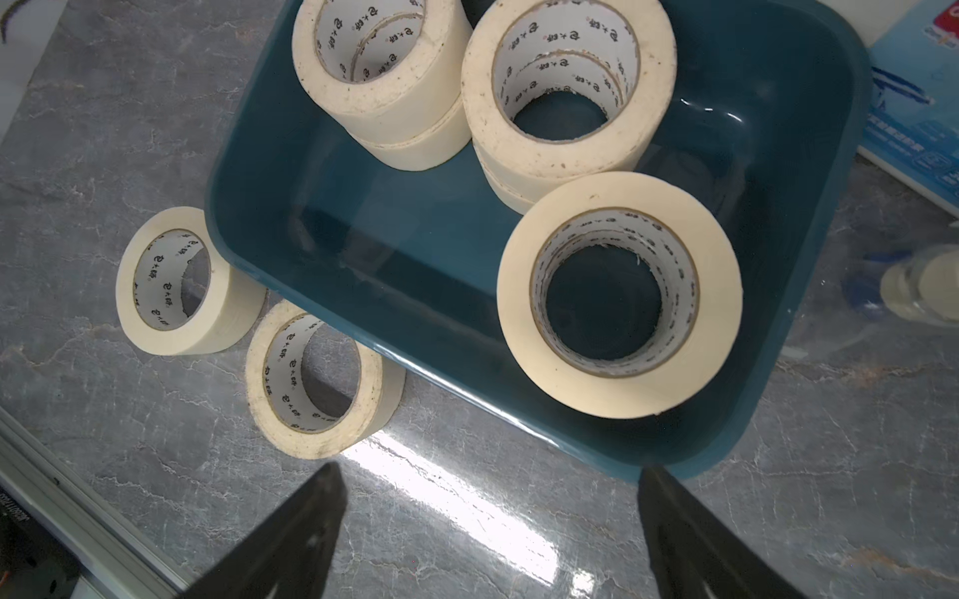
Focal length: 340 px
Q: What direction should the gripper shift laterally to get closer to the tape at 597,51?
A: Right.
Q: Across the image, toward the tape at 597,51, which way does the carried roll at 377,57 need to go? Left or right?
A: Right.
